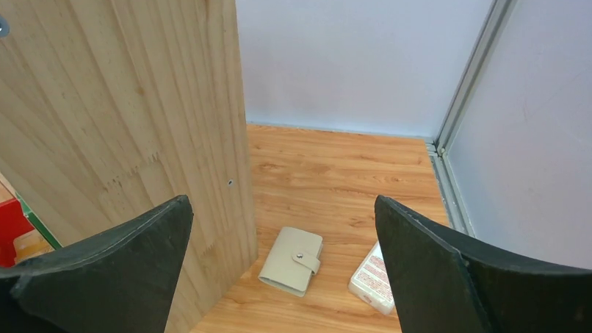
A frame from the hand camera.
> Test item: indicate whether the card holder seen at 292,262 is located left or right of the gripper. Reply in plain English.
That's right.
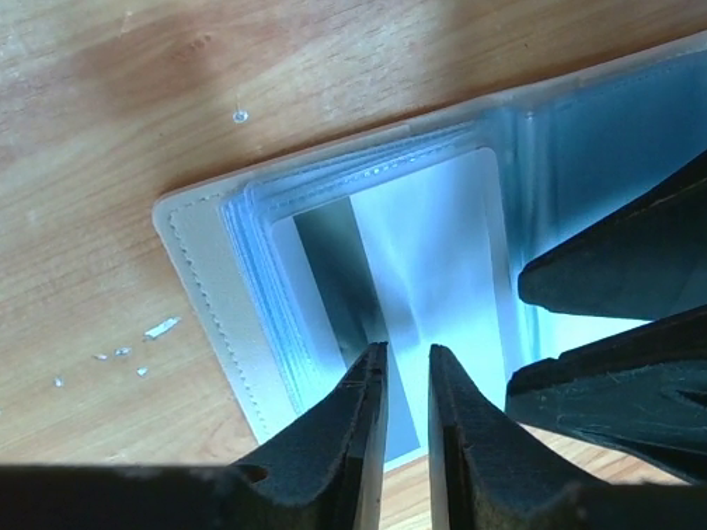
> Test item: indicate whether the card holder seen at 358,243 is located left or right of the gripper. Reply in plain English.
That's left.
